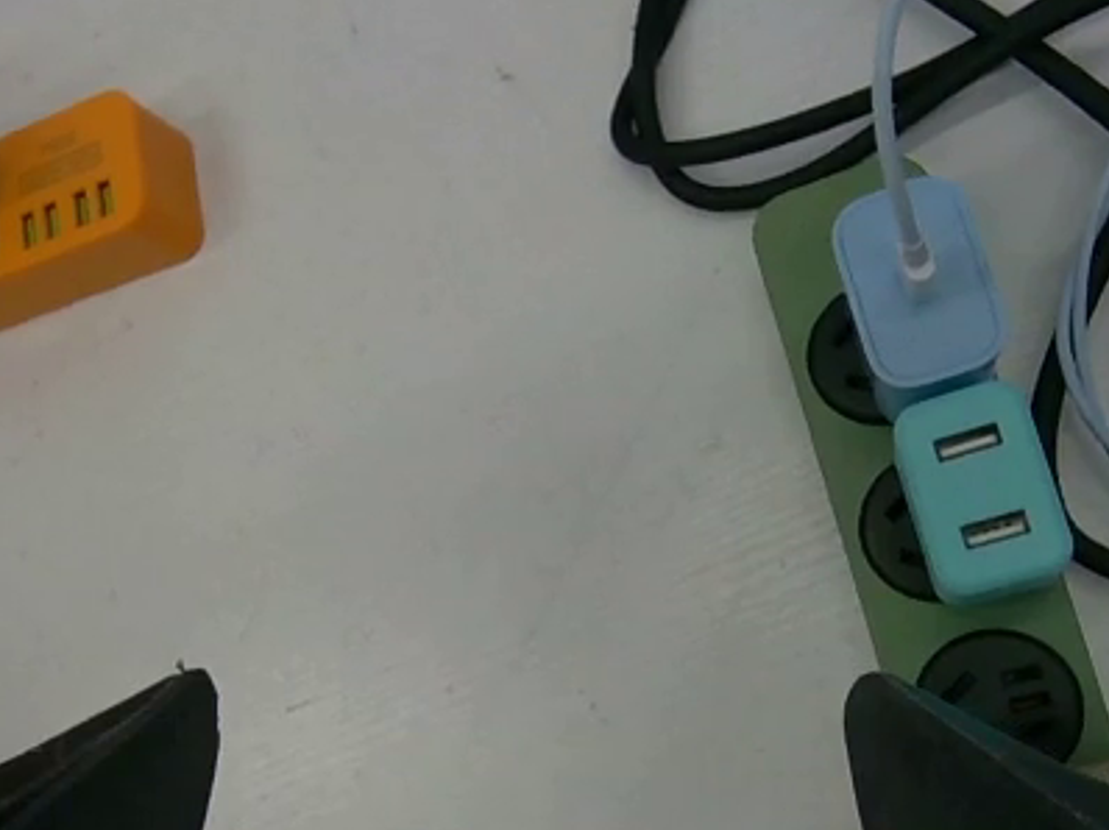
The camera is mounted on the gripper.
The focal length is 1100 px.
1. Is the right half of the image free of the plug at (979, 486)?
No
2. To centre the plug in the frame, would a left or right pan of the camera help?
Right
